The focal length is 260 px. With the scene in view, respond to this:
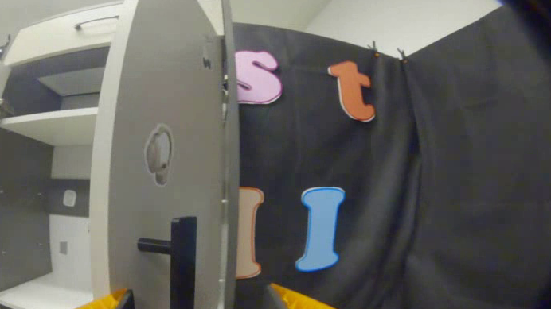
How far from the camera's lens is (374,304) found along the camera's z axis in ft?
2.468

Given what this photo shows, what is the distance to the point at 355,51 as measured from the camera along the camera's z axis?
3.231 feet

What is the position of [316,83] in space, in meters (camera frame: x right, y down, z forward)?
(0.153, -0.274, 0.856)

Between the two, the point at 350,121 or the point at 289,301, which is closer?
the point at 289,301

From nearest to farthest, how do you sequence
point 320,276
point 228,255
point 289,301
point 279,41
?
point 289,301, point 228,255, point 320,276, point 279,41

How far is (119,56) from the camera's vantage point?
5.28 inches

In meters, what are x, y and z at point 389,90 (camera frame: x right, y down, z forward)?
(0.482, -0.295, 0.954)

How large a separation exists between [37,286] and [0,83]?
1.806 feet

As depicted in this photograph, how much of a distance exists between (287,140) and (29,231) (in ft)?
2.525

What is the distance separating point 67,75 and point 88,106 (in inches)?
6.49

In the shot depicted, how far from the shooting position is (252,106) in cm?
76.4

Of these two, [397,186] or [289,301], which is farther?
[397,186]

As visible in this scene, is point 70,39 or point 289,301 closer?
point 289,301

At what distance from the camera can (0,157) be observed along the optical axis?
0.296 m

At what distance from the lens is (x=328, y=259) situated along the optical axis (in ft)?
2.405

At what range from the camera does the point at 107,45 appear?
14.62 inches

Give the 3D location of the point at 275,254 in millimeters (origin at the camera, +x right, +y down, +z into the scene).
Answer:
(12, 320, 687)

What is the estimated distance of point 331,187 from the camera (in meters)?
0.779

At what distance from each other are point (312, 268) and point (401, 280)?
1.376ft

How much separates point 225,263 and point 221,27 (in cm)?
45.7

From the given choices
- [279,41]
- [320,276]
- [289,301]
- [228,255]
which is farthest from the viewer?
[279,41]

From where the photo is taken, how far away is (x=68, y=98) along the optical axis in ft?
1.813

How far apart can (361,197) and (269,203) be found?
0.316 meters
